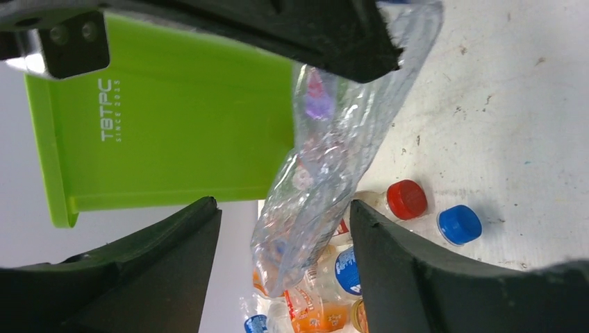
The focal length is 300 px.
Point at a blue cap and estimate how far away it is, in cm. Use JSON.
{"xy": [459, 222], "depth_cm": 24.1}
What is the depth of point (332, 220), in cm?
12.5
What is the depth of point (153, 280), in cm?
8.2
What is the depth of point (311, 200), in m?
0.119
